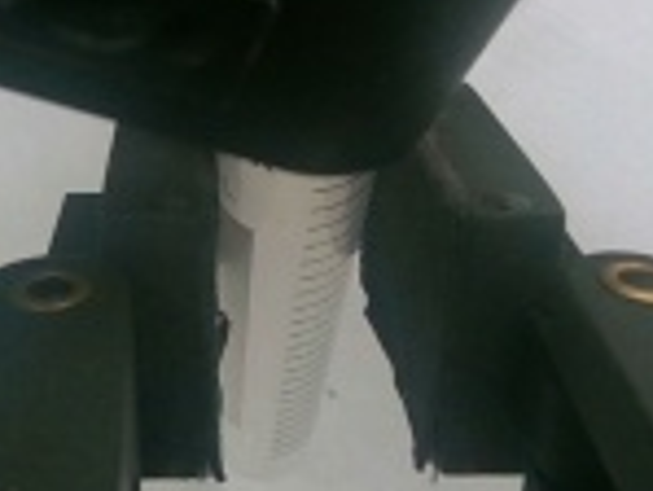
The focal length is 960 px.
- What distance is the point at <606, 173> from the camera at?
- 9.5 inches
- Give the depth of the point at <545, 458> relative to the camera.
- 3.5 inches
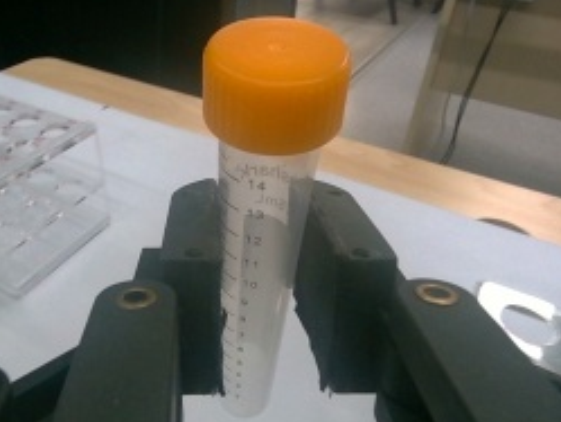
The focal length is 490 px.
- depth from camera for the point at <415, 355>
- 2.7 inches
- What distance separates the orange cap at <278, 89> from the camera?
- 2.2 inches
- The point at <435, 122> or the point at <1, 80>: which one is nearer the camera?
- the point at <1, 80>
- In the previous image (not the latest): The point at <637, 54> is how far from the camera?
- 10.7 inches
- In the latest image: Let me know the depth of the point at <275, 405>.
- 8.8 inches
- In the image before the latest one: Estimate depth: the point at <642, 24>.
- 11.1 inches
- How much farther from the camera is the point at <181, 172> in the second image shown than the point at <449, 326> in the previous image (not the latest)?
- 11.0 inches
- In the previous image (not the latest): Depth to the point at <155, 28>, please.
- 1.8 inches
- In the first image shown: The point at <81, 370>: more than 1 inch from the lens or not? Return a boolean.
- true
